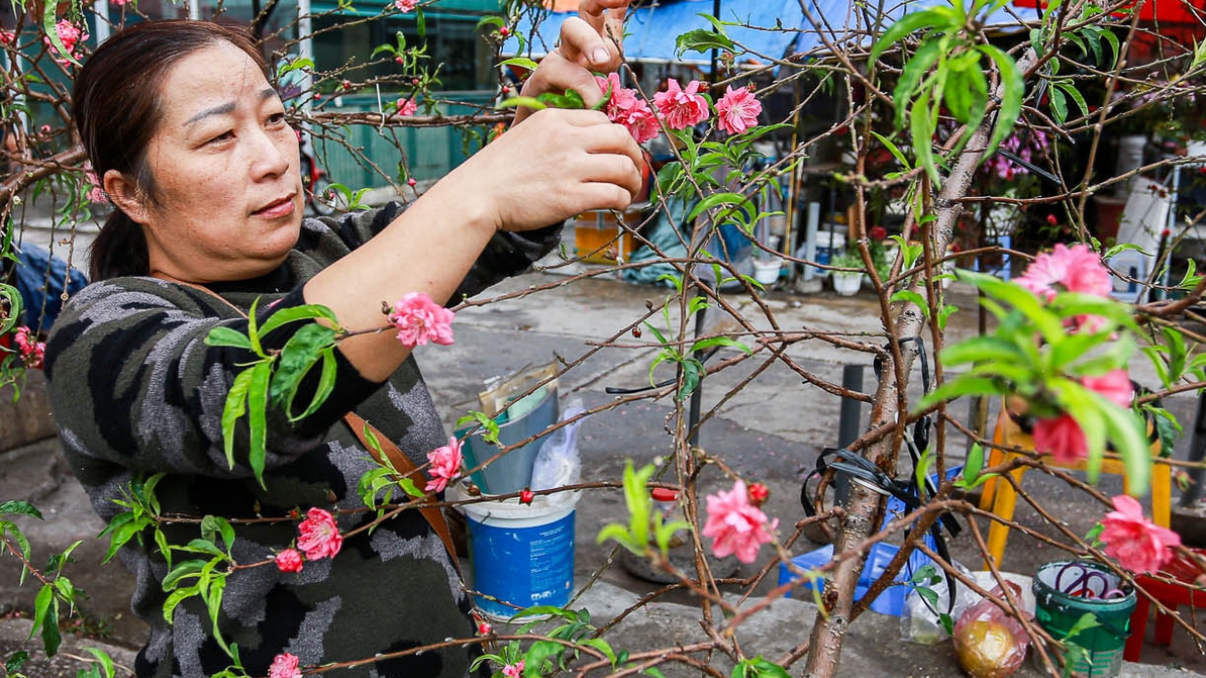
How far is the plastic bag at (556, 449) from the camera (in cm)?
364.6
